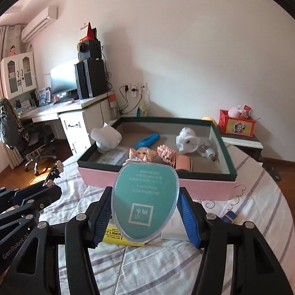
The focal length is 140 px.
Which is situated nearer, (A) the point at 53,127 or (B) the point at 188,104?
(B) the point at 188,104

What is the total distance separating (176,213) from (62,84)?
1715 mm

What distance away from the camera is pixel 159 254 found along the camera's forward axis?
0.138 metres

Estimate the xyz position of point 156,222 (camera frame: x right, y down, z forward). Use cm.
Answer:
(0.6, 4.6, 7.7)

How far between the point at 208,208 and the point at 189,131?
0.599 ft

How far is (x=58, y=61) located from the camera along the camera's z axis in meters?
1.291

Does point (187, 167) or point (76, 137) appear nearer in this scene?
point (187, 167)

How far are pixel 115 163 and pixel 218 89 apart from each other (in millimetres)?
1243

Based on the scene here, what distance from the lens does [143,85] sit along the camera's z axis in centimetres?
126.7

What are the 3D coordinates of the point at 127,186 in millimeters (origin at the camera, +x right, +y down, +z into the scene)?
(-13, 25, 88)

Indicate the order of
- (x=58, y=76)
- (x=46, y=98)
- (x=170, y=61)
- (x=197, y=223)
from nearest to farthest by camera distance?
(x=197, y=223), (x=170, y=61), (x=58, y=76), (x=46, y=98)

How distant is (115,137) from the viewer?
10.90 inches

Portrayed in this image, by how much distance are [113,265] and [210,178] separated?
17.8cm

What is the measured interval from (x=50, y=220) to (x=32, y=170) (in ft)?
6.064

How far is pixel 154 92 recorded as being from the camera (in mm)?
1277

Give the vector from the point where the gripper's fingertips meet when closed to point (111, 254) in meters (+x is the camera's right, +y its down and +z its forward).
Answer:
(-0.044, 0.094, 0.010)

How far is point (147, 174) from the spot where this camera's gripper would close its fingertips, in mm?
43

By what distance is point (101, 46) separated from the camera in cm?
112.3

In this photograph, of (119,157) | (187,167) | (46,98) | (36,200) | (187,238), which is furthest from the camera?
(46,98)

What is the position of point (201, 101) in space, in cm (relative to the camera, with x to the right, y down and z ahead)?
(50.7, -43.8, 119.7)

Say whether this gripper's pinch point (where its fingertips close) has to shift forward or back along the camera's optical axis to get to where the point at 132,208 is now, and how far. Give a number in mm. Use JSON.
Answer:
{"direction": "back", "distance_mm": 48}

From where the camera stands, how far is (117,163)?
0.256m

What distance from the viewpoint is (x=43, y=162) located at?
153.8cm

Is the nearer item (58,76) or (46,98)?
(58,76)

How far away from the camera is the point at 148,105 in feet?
4.460

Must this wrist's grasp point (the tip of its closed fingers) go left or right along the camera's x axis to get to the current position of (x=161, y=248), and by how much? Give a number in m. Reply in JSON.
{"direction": "right", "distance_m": 0.021}

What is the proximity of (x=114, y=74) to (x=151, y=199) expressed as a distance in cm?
145.9
